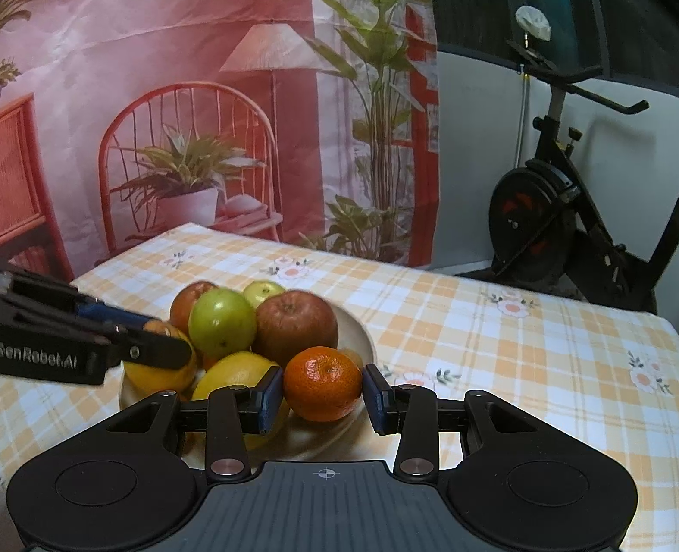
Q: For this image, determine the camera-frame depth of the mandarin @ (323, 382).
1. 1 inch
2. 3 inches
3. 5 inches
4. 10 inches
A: 3
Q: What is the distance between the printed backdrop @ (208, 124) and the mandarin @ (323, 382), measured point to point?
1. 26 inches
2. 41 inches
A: 1
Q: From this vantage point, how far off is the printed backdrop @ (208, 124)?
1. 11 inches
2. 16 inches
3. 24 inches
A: 3
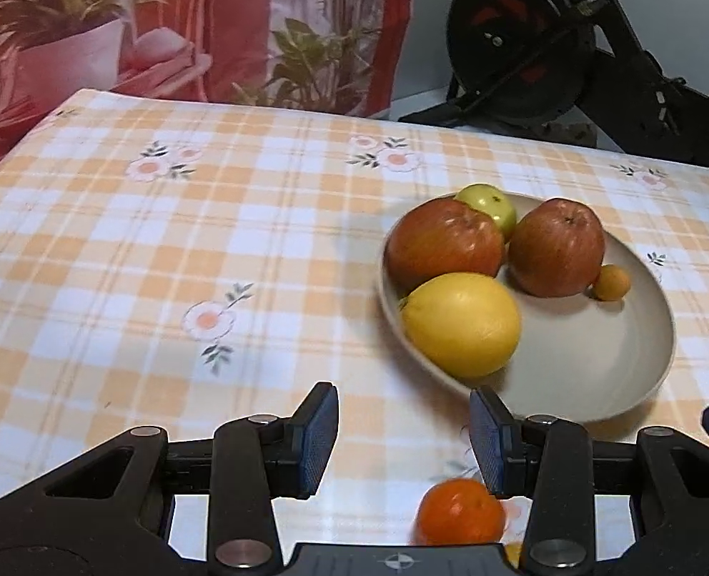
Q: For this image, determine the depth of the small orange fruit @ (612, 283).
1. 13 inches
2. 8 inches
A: 1
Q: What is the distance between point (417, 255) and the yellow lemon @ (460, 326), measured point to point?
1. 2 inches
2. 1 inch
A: 1
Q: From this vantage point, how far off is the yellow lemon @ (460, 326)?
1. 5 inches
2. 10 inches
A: 2
